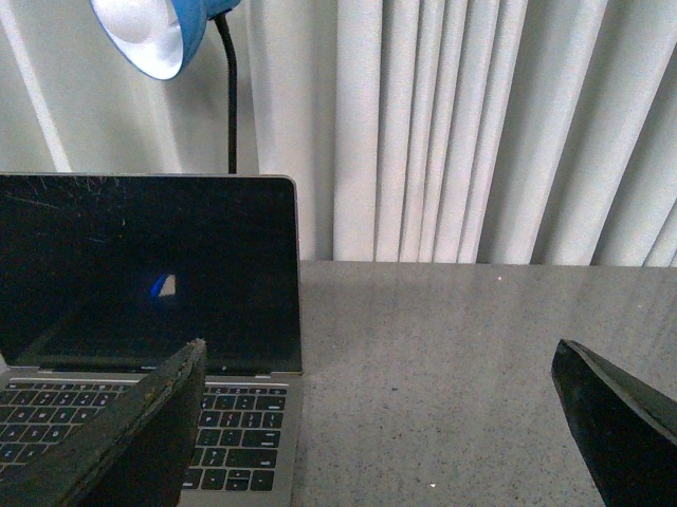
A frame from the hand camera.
Please say distance from gripper finger tip until the laptop. Answer in cm. Answer in JSON.
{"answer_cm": 32.7}

How much should the end effector move right or left, up or down, and forward or back to get to the thin black rod, in cm? Answer in JSON. Use signs: + is right and down and forward.
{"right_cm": -12.7, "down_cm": -6.7, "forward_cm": 39.8}

